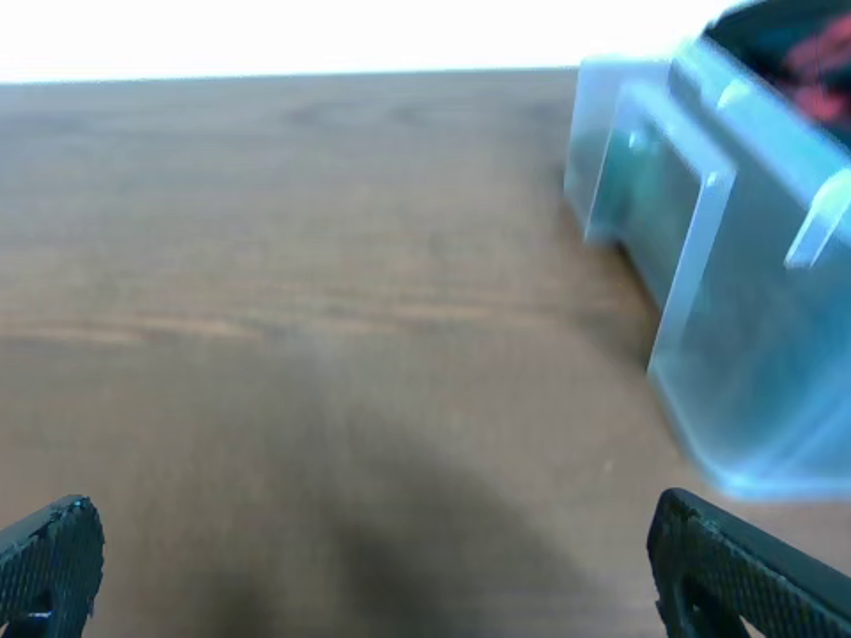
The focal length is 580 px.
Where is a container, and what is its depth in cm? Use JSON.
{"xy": [772, 236], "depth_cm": 18.8}
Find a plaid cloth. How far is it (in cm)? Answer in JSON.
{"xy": [839, 52], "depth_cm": 24.7}
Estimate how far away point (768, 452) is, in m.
0.21
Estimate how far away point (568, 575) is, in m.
0.21
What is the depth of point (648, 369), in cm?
27.4
